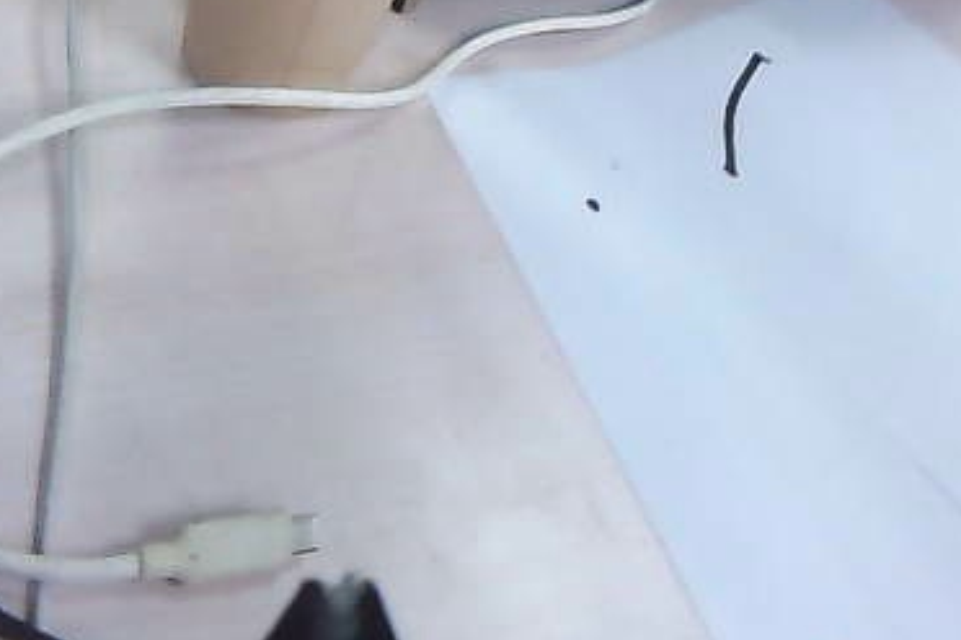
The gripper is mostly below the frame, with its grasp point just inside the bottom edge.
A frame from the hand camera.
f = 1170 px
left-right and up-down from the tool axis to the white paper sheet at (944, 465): Right: 153 millimetres, down: 175 millimetres.
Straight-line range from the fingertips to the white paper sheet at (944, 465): 308 millimetres.
